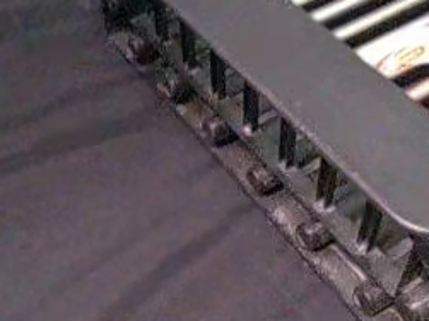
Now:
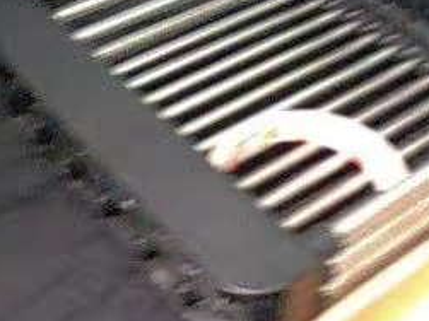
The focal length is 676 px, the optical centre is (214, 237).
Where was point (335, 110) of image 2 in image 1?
out of view
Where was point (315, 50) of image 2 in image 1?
out of view
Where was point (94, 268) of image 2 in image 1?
[205, 204]
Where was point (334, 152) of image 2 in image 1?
out of view
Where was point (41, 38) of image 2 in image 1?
out of view
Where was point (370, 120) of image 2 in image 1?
out of view
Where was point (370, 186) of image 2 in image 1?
out of view
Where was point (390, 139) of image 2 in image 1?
out of view
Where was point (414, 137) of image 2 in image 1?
out of view
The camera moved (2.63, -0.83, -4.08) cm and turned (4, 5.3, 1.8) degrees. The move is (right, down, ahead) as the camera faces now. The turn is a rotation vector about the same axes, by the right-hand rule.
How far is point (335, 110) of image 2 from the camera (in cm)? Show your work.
Match in image 1: out of view, so can't triangulate
Depth by eye ≈ 36.8 cm
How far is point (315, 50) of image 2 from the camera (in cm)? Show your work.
Match in image 1: out of view, so can't triangulate
Depth by eye ≈ 40.3 cm
